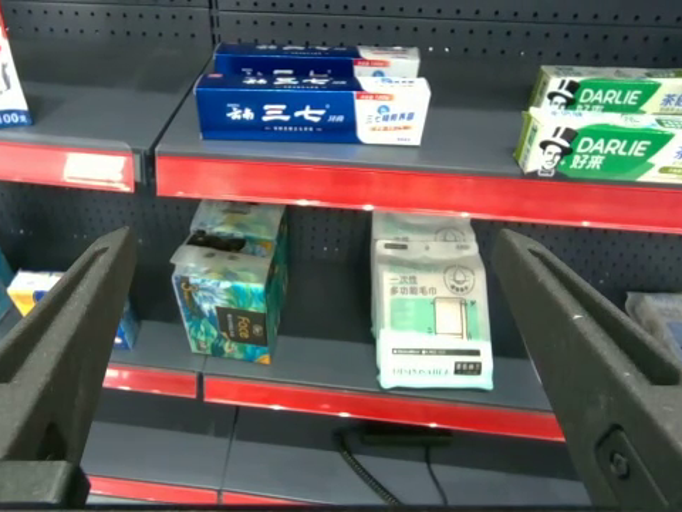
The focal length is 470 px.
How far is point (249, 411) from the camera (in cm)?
106.4
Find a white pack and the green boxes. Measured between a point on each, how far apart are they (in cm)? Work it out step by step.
White pack: at (432, 297), depth ≈ 73.3 cm
Green boxes: at (631, 121), depth ≈ 41.7 cm
Gap in the image plane ≈ 19.8 cm
Depth gap = 73.3 - 41.7 = 31.6 cm
Straight-line distance = sqrt(gap in the image plane^2 + depth gap^2) = sqrt(19.8^2 + 31.6^2) = 37.3 cm
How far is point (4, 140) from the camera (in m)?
0.482
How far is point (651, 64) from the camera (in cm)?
62.0
